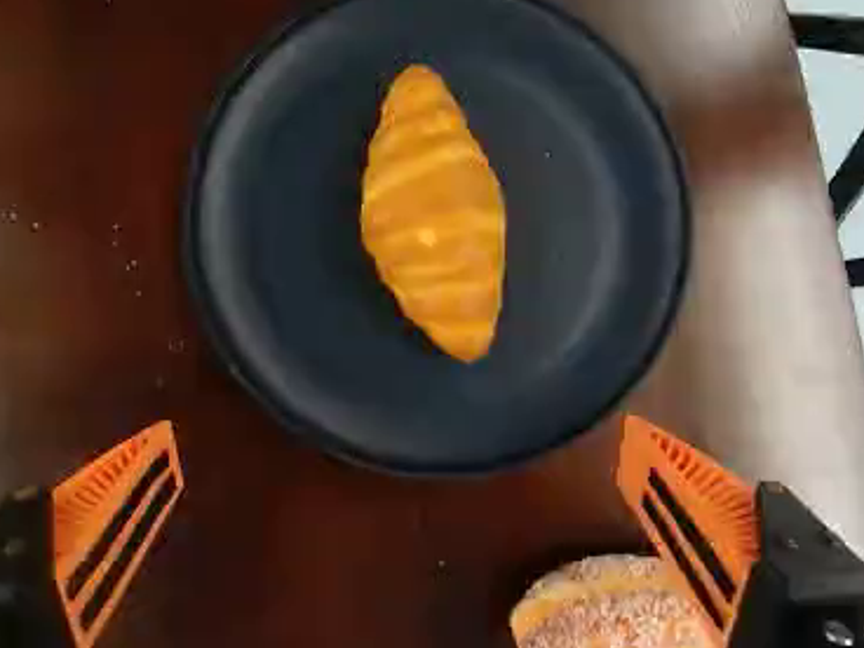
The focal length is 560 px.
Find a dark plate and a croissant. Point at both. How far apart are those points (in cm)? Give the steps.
Dark plate: at (271, 240), depth ≈ 28.9 cm
Croissant: at (435, 217), depth ≈ 25.1 cm
Gap in the image plane ≈ 8.3 cm
Depth gap = 28.9 − 25.1 = 3.8 cm
Distance = √(gap in the image plane² + depth gap²) = √(8.3² + 3.8²) = 9.1 cm
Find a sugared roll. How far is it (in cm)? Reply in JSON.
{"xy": [623, 639], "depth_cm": 23.8}
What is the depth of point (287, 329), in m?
0.287
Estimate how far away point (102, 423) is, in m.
0.285
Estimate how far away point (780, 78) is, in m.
0.315
